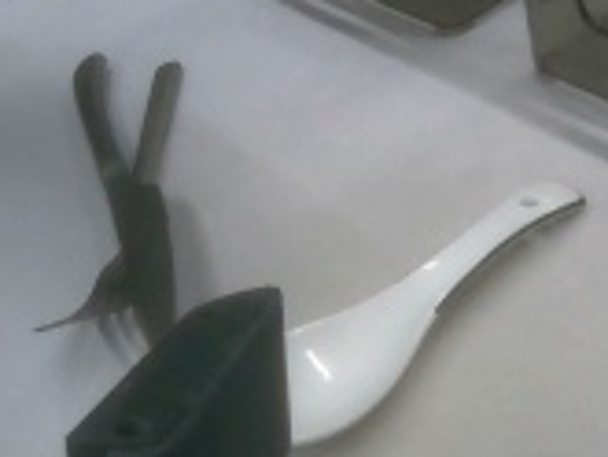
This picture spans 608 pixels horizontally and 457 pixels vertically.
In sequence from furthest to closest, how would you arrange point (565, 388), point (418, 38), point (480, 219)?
1. point (418, 38)
2. point (480, 219)
3. point (565, 388)

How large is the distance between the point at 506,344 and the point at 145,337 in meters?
0.117

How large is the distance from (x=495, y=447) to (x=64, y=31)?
0.353 metres

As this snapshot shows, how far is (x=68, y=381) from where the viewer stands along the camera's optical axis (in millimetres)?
268

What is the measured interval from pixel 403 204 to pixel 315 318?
0.181 feet

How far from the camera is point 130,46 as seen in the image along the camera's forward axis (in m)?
0.431

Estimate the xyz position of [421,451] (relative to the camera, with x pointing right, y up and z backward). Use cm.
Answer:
(3.1, -5.8, -20.5)

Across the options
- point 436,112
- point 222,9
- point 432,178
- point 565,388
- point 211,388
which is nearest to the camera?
point 211,388

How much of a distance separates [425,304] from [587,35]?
4.74 inches

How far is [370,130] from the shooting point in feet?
1.043

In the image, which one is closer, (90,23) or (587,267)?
(587,267)

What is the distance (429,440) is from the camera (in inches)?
8.13

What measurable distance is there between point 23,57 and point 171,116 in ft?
0.410

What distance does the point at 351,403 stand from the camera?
0.211m

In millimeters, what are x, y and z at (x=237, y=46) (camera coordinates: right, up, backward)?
(-29, 86, -400)

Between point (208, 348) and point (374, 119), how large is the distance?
0.247m

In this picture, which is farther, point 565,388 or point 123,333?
point 123,333

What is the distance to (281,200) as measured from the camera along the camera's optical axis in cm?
30.2

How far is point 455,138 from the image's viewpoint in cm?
29.8

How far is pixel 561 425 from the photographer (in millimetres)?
196

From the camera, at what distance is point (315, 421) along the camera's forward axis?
20.9cm

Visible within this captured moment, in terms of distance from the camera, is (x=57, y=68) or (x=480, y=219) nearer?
(x=480, y=219)

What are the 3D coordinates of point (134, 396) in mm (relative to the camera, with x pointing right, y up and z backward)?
(-15, -15, -76)
